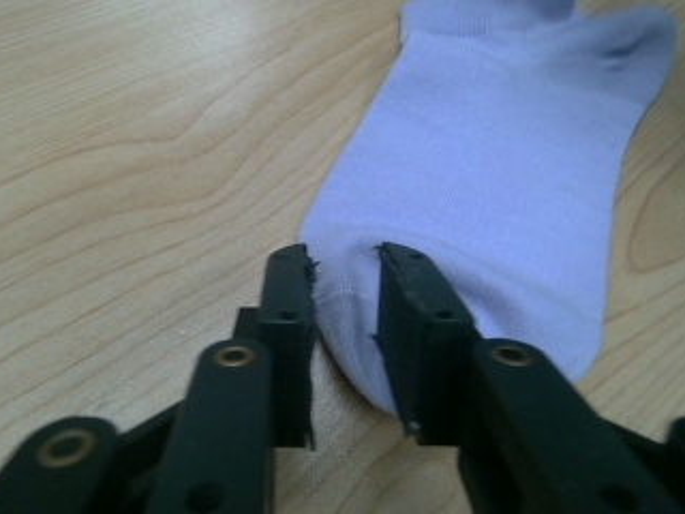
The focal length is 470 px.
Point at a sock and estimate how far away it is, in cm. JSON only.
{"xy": [474, 176], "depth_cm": 13.2}
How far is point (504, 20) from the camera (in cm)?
17.5
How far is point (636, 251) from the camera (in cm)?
13.6
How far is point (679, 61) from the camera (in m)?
0.18
